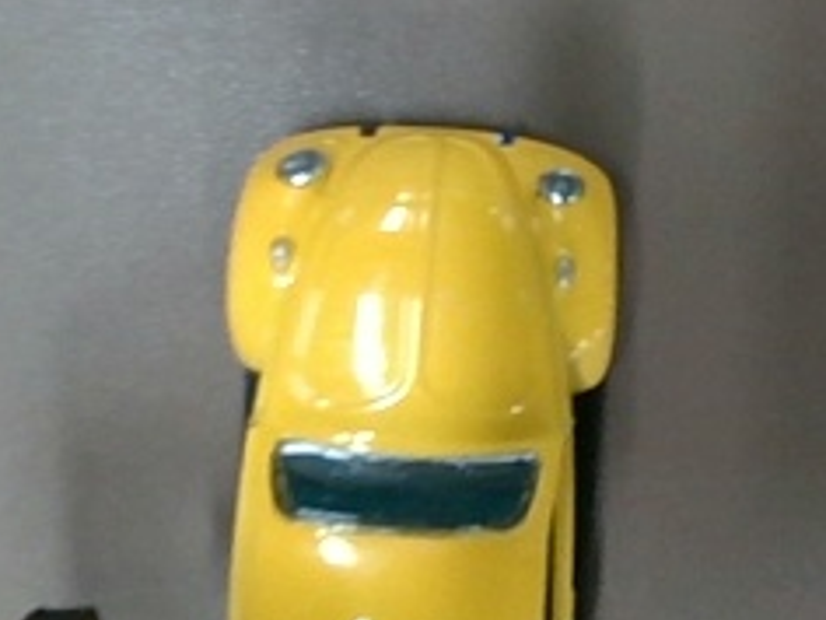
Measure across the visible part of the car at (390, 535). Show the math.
True size ≈ 4.1 cm
Edge pixels: (232, 531), (575, 541)
Size in pixels = √((575 - 232)² + (541 - 531)²) = 343 px
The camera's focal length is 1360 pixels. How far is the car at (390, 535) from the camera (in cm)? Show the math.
Distance from the camera = focal length × true size / size in pixels = 1360 × 4.1 / 343 = 16.3 cm
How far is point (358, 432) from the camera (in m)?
0.156
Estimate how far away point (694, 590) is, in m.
0.186
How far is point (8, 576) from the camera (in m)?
0.181
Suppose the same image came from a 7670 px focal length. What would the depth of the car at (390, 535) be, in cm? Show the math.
Distance from the camera = focal length × true size / size in pixels = 7670 × 4.1 / 343 = 91.7 cm
